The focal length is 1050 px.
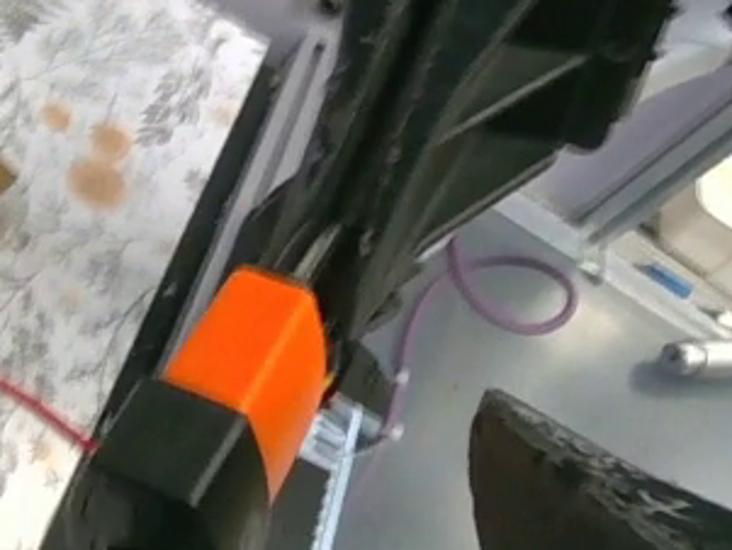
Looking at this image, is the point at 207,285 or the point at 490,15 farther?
the point at 207,285

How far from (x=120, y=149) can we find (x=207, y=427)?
0.576 m

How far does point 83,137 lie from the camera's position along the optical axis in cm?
67.1

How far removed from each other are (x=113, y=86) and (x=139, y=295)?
171 mm

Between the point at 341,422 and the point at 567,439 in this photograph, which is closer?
the point at 567,439

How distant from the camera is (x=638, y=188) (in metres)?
0.898

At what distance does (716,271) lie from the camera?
100.1 centimetres

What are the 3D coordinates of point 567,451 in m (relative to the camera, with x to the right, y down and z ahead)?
(0.021, 0.019, 0.118)

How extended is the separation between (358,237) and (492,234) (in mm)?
696

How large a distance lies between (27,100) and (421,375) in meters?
0.322

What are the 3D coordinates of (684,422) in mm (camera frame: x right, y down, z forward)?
(245, 116, 872)

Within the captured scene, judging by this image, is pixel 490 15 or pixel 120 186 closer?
pixel 490 15

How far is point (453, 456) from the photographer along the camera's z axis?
2.310 ft

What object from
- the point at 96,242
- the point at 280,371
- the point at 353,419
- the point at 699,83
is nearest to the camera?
the point at 280,371

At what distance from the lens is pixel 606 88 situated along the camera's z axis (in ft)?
0.728

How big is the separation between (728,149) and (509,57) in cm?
69.1

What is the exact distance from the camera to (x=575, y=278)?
89.5cm

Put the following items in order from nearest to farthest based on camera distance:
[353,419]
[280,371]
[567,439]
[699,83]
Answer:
[567,439]
[280,371]
[353,419]
[699,83]

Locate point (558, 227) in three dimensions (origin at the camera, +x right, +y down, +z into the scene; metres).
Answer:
(0.156, -0.040, 0.916)

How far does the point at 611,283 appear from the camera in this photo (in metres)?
0.922

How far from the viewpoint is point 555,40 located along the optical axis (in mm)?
211

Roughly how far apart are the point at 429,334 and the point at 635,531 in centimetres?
66.1

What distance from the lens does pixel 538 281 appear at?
0.866 meters
